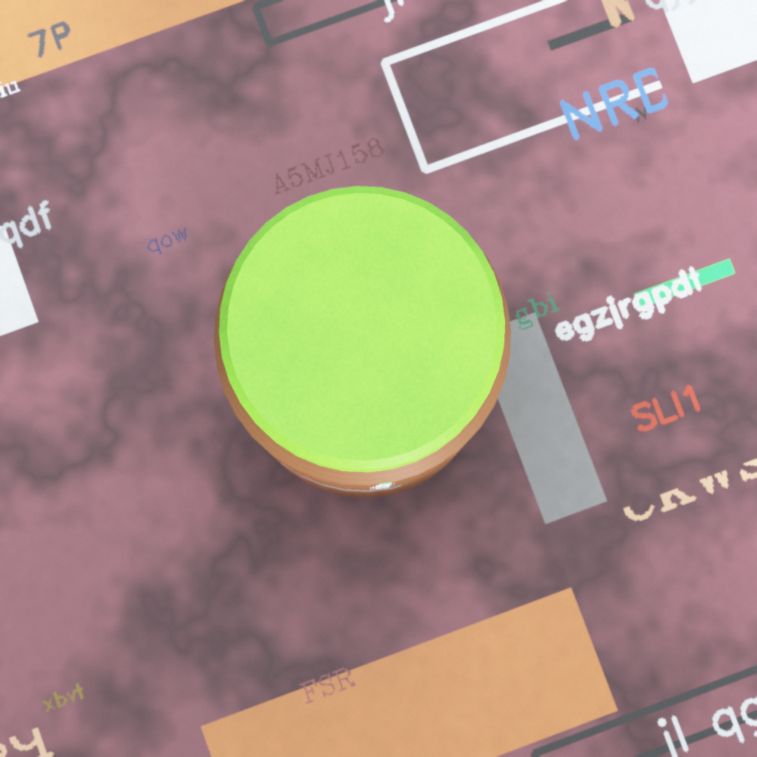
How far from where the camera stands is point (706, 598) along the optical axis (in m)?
0.521

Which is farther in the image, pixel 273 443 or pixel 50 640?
pixel 50 640

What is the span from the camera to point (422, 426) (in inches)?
15.51

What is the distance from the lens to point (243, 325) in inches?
15.59

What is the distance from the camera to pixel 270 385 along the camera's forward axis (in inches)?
15.54

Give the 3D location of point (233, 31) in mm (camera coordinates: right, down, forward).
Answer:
(-45, -107, 537)

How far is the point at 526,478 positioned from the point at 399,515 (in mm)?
40

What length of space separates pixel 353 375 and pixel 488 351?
31 millimetres

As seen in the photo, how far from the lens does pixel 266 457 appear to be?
525 millimetres

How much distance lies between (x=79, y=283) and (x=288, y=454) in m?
0.145

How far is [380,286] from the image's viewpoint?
397mm

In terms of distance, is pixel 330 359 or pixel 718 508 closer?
pixel 330 359

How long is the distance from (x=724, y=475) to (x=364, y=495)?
0.365ft

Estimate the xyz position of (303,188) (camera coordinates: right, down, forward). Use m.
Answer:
(-0.023, -0.058, 0.533)

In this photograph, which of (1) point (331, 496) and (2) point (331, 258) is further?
(1) point (331, 496)

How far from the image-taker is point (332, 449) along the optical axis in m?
0.393

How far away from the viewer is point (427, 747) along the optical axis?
51.7cm
